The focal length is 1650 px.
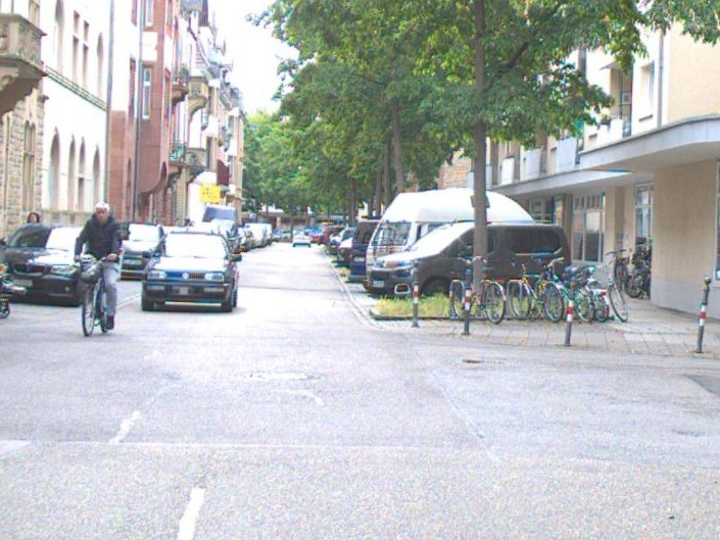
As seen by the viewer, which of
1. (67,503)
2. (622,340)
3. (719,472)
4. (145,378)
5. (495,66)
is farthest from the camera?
(495,66)

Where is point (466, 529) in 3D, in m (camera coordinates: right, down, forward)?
(0.53, 1.23, 8.20)

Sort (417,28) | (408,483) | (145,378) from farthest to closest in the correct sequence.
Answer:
(417,28) > (145,378) > (408,483)

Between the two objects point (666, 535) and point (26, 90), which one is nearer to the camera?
point (666, 535)

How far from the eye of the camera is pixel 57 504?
8.99m

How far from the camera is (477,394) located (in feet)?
49.3

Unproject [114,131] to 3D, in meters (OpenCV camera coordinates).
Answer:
(-9.40, -5.10, 64.45)

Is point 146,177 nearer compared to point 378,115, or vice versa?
point 378,115

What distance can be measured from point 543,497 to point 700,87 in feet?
112

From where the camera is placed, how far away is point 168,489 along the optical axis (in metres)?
9.40

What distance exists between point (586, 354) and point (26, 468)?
11.6m

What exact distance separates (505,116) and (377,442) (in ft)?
72.7

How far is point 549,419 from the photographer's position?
1323 centimetres

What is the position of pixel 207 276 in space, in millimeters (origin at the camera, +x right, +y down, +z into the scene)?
(-2769, 100, 30572)

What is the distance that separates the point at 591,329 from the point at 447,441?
1574cm

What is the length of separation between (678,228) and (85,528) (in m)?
27.7

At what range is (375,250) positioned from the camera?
37086 mm

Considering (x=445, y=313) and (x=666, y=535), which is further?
(x=445, y=313)

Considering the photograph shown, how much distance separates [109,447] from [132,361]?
6273 mm

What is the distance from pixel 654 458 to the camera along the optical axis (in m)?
11.2

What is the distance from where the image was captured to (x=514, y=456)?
1092cm

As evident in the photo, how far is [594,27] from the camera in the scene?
1168 inches

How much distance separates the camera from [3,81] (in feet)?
113
